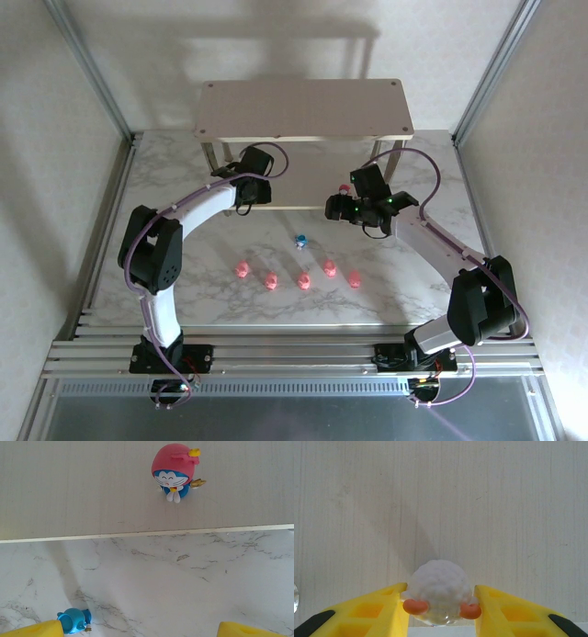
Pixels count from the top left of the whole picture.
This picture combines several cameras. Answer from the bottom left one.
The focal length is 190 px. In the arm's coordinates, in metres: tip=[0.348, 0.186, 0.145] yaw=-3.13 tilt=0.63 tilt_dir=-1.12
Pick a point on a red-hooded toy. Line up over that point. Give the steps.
Red-hooded toy: at (174, 469)
Going straight down, the gripper lands at: (175, 603)
Offset right in the picture ≈ 0.016 m
Offset up in the picture ≈ 0.095 m
Picture right, in the arm's axes = (cos(yaw), sin(yaw)) = (cos(-3.13), sin(-3.13)) = (-1.000, -0.012)
Picture up, in the arm's axes = (-sin(yaw), cos(yaw)) = (0.012, -1.000)
Move = offset right · picture right + offset up · picture up = 0.016 · (-1.000, -0.012) + 0.095 · (0.012, -1.000) = (-0.015, -0.095) m
Goal = tip + move = (0.348, 0.186) + (-0.015, -0.095) = (0.333, 0.091) m
Length of the move = √((-0.015)² + (-0.095)²) = 0.096 m
Already lined up (within 0.02 m)? 0.096 ≥ 0.02, so no
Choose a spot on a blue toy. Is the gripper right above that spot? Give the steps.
Blue toy: at (74, 620)
Going straight down, the gripper lands at: (175, 603)
Offset right in the picture ≈ -0.104 m
Offset up in the picture ≈ -0.018 m
Picture right, in the arm's axes = (cos(yaw), sin(yaw)) = (cos(-3.13), sin(-3.13)) = (-1.000, -0.012)
Picture up, in the arm's axes = (-sin(yaw), cos(yaw)) = (0.012, -1.000)
Move = offset right · picture right + offset up · picture up = -0.104 · (-1.000, -0.012) + (-0.018) · (0.012, -1.000) = (0.104, 0.019) m
Goal = tip + move = (0.348, 0.186) + (0.104, 0.019) = (0.452, 0.205) m
Length of the move = √(0.104² + 0.019²) = 0.106 m
Lined up (within 0.02 m)? 0.106 ≥ 0.02, so no
